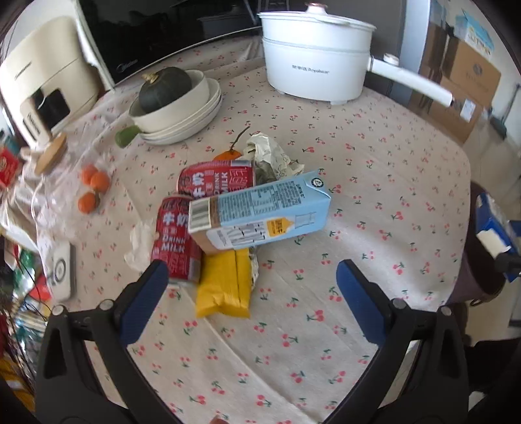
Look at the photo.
Operator: What length does the light blue milk carton have?
Robot: 11.7 cm
Operator: Distance between the cherry-print cloth near (374, 156) and the white electric pot near (316, 52) please
Robot: 19.5 cm
Operator: Next: the dark squash or the light blue milk carton, which is closer to the camera?
Robot: The light blue milk carton
Operator: Which has the lower depth value, the yellow wrapper or the white electric pot?
Robot: The yellow wrapper
